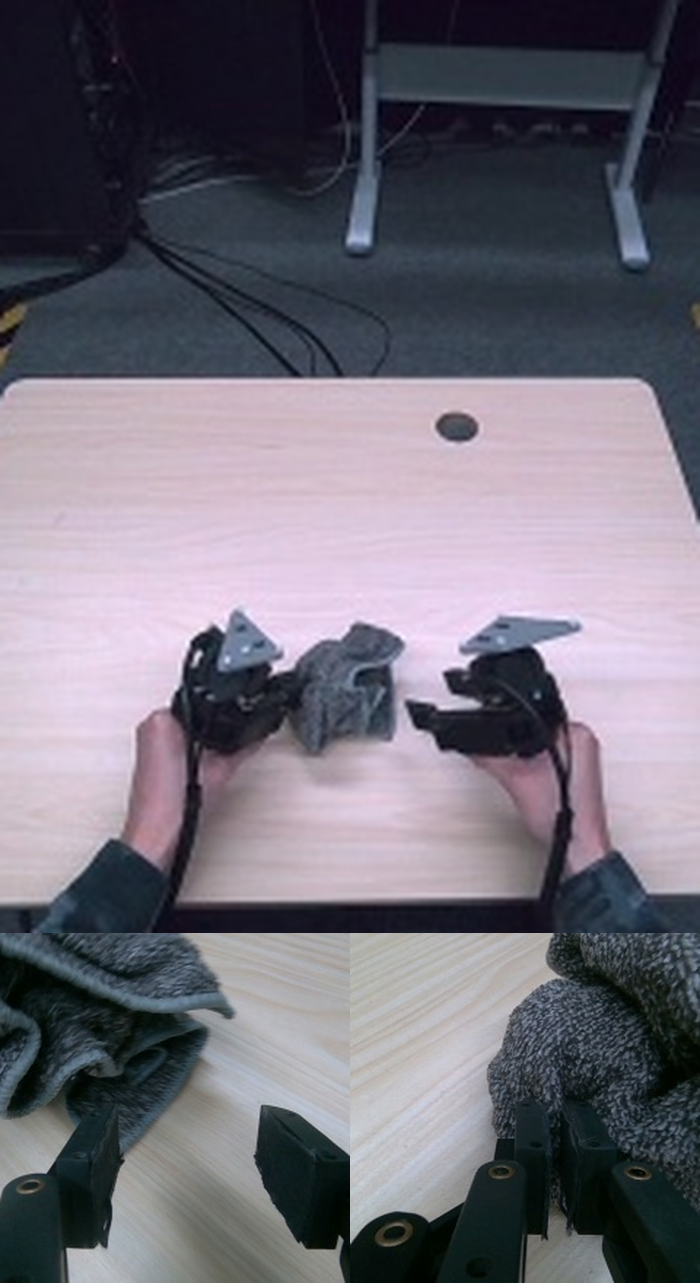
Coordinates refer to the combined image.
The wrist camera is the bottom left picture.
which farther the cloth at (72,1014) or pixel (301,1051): Pixel (301,1051)
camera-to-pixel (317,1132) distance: 3.1 inches
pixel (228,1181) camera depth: 5.3 inches
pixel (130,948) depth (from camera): 4.7 inches
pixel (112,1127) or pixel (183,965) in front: Pixel (112,1127)
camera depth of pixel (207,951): 7.9 inches
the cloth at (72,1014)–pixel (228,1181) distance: 3.6 inches
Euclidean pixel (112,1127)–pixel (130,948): 2.8 inches
